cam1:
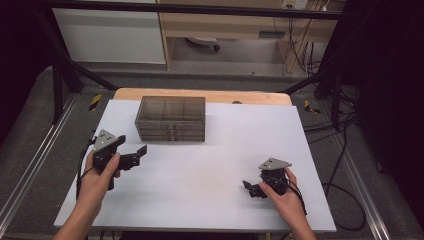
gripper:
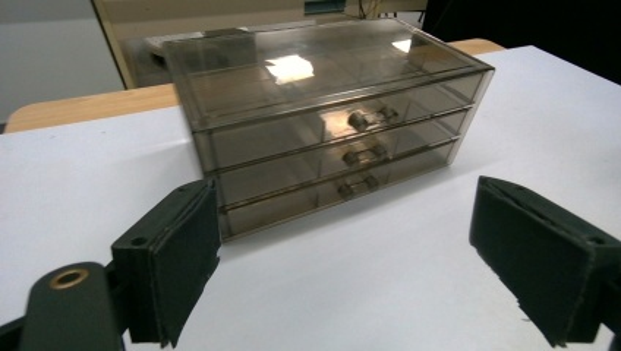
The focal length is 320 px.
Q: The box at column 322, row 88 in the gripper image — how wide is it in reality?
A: 161 mm.
